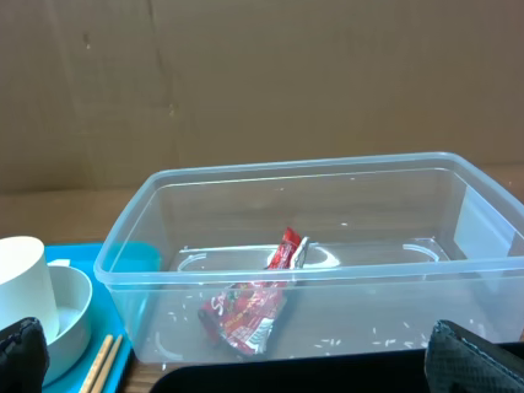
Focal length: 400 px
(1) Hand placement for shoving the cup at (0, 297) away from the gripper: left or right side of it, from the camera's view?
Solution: Right.
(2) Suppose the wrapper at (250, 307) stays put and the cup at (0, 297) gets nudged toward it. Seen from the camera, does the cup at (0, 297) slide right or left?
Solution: Right.
